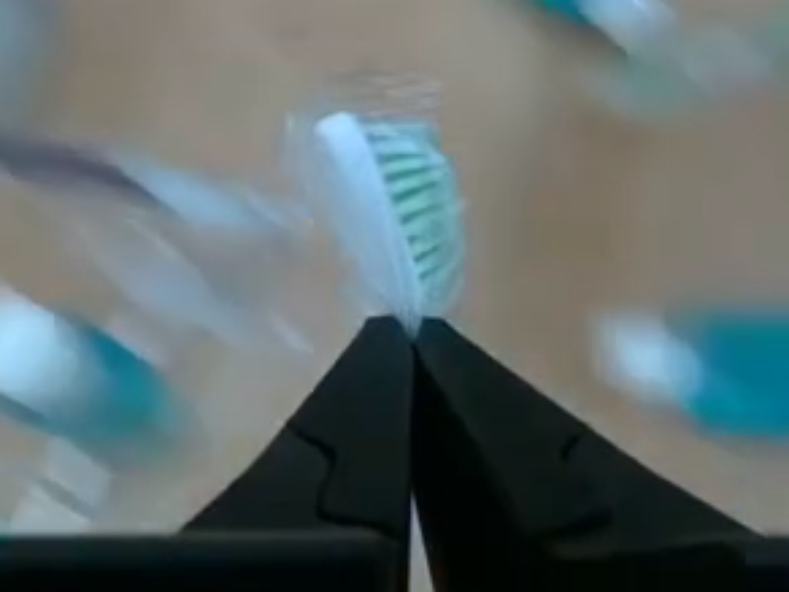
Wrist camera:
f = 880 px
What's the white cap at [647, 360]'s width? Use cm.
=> 3.1
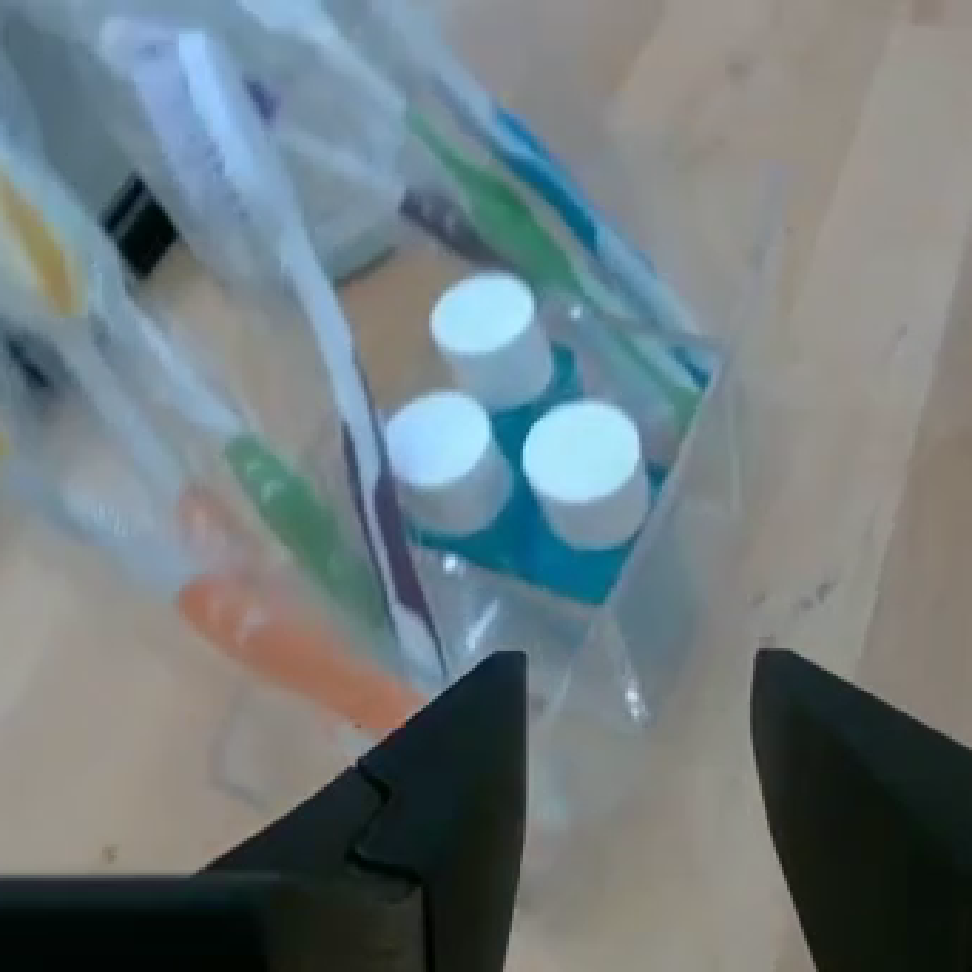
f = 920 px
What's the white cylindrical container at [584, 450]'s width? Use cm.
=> 2.1
